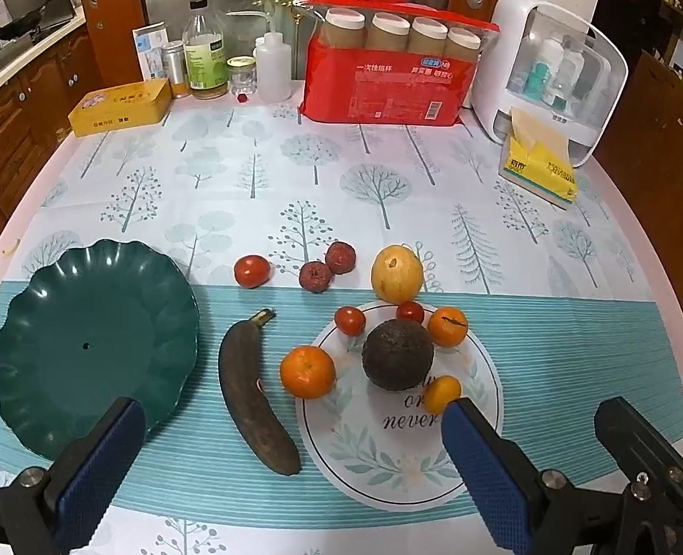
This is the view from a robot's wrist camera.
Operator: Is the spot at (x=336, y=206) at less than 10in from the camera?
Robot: No
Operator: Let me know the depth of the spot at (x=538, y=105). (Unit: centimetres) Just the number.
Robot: 50.2
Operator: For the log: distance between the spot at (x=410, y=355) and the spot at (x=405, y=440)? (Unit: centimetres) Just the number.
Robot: 8.0
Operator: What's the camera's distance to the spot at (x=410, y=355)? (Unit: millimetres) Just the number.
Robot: 277
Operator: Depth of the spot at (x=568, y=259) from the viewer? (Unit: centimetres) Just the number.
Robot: 45.2
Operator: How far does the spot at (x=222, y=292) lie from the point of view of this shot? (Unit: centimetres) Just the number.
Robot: 34.9
